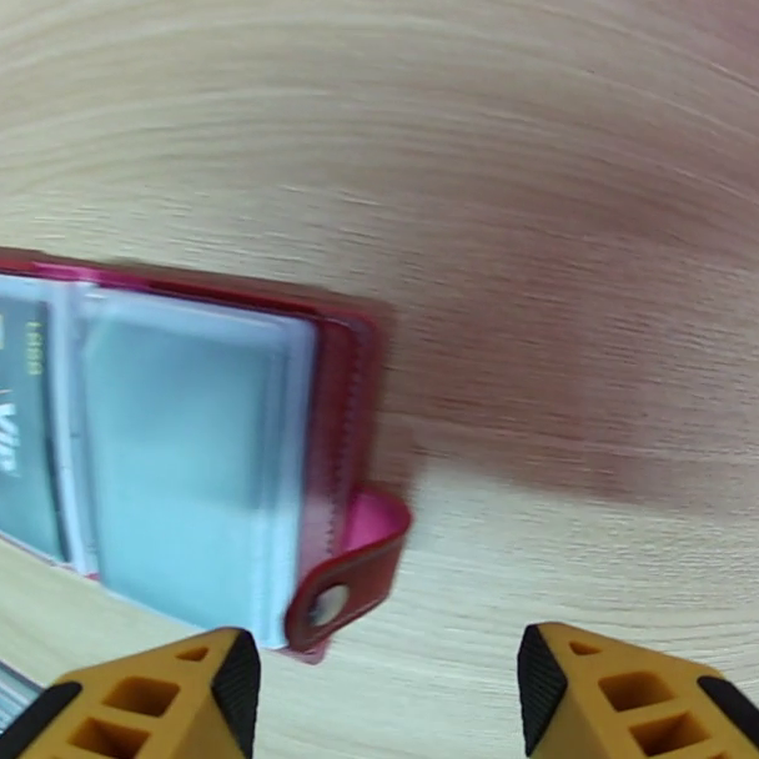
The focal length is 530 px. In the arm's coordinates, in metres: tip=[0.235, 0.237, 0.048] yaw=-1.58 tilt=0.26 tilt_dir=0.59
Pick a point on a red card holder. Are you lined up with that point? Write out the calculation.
Red card holder: pixel (356, 526)
Where the gripper would land: (417, 544)
Error right in the image ≈ -0.015 m
Error up in the image ≈ 0.007 m
Image right, in the arm's axes = (cos(yaw), sin(yaw)) = (cos(-1.58), sin(-1.58)) = (-0.009, -1.000)
Image up, in the arm's axes = (-sin(yaw), cos(yaw)) = (1.000, -0.009)
Move = error right × image right + error up × image up = -0.015 × (-0.009, -1.000) + 0.007 × (1.000, -0.009) = (0.007, 0.015) m
Target = tip + move = (0.235, 0.237) + (0.007, 0.015) = (0.242, 0.252) m
Length of the move = √(0.007² + 0.015²) = 0.017 m
Lined up (within 0.02 m)? 0.017 < 0.02, so yes
